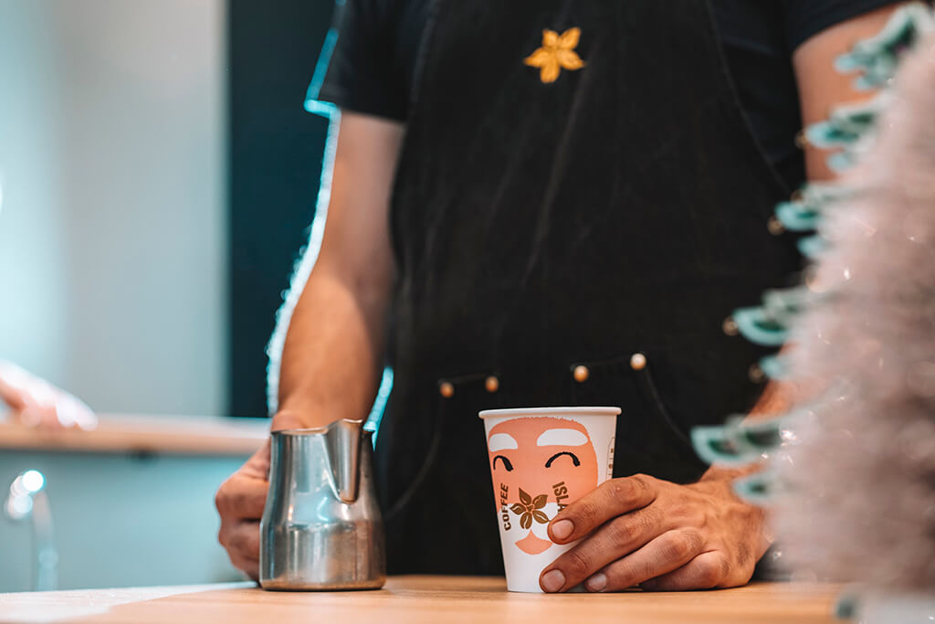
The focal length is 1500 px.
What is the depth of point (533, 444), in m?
0.903
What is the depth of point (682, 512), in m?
0.937
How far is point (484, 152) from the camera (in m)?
1.364
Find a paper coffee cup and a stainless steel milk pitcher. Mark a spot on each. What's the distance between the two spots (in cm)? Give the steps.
Paper coffee cup: pixel (543, 476), depth ≈ 90.4 cm
Stainless steel milk pitcher: pixel (321, 512), depth ≈ 95.7 cm
Difference across the image ≈ 14.2 cm
Depth difference = 95.7 - 90.4 = 5.3 cm
Straight-line distance = √(difference across the image² + depth difference²) = √(14.2² + 5.3²) = 15.2 cm
